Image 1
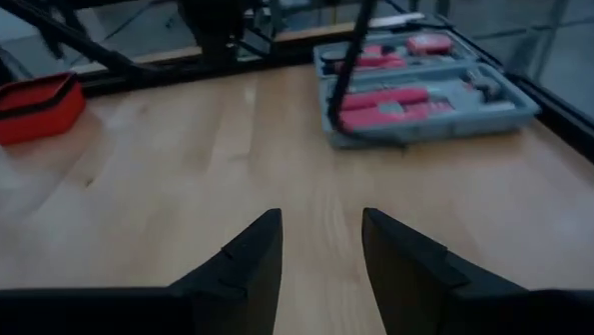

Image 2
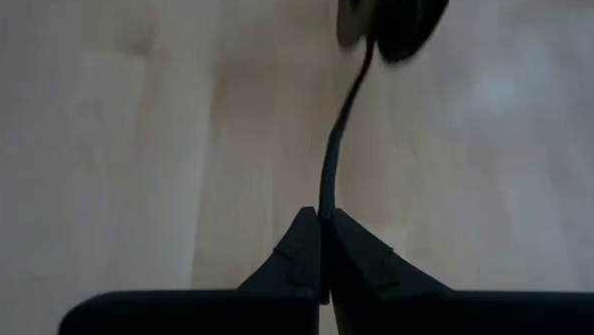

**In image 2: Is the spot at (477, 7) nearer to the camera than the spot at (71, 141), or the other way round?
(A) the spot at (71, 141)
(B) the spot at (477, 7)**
A

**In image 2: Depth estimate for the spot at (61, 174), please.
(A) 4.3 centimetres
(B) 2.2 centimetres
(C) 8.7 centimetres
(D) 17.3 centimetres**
D

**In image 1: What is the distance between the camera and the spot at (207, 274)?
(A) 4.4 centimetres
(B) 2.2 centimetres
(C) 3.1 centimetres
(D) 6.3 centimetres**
D

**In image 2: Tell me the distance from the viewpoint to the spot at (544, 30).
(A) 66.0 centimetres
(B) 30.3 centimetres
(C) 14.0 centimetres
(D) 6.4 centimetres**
B

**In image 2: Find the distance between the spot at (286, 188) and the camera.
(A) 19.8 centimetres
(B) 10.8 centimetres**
A

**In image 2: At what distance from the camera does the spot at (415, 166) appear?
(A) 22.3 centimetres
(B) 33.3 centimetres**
A

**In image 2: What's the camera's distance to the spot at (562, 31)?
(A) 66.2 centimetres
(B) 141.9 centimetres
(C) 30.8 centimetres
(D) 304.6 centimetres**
C

